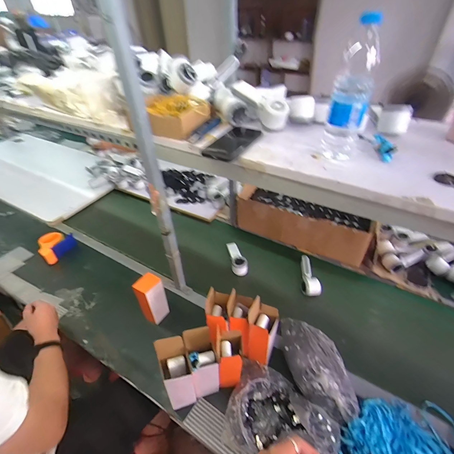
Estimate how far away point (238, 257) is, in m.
1.061
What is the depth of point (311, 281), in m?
0.979
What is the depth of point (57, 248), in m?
1.091
